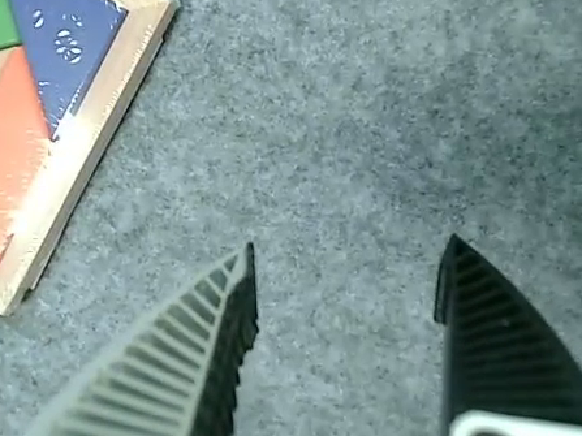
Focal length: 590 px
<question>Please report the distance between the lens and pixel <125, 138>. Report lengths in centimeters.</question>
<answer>19.2 centimeters</answer>
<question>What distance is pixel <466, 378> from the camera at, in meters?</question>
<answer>0.089 meters</answer>
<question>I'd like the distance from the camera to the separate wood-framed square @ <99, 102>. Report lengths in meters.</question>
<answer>0.183 meters</answer>
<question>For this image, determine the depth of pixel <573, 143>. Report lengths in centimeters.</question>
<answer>17.6 centimeters</answer>
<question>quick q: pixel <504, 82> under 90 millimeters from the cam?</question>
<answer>no</answer>
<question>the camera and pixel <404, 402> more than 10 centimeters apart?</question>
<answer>yes</answer>
